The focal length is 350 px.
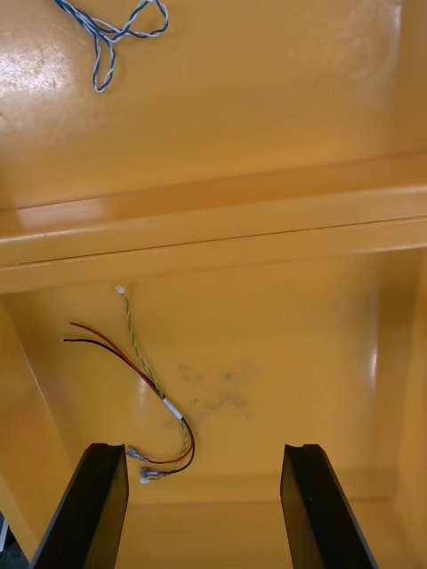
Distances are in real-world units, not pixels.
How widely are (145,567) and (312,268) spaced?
0.29 meters

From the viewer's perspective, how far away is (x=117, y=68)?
0.20 meters

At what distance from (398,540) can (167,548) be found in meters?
0.20

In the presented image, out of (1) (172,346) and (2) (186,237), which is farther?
(1) (172,346)

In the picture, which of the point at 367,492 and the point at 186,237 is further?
the point at 367,492

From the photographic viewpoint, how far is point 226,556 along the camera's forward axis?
0.991 feet

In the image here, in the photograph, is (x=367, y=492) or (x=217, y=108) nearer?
(x=217, y=108)

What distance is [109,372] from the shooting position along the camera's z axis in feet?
0.93

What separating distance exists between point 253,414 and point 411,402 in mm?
124

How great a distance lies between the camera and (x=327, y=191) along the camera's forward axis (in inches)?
6.39

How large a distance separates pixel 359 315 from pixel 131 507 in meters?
0.29

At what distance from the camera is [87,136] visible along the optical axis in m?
0.21

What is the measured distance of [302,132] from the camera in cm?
20.4

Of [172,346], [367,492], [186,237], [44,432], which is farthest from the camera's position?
[367,492]

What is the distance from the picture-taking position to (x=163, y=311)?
0.26 metres

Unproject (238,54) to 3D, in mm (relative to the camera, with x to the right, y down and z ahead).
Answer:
(18, -125, 189)

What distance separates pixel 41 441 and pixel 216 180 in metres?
0.26

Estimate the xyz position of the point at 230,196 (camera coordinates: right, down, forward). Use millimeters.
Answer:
(13, -44, 179)

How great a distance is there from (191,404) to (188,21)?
0.863ft

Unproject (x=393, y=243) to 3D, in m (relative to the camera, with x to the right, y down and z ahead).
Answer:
(0.087, -0.019, 0.162)

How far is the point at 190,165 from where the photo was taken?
0.21 m

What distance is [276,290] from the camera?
0.25 metres

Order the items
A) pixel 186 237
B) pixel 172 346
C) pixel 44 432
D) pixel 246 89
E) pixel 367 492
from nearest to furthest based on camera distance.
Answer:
pixel 186 237 → pixel 246 89 → pixel 172 346 → pixel 44 432 → pixel 367 492
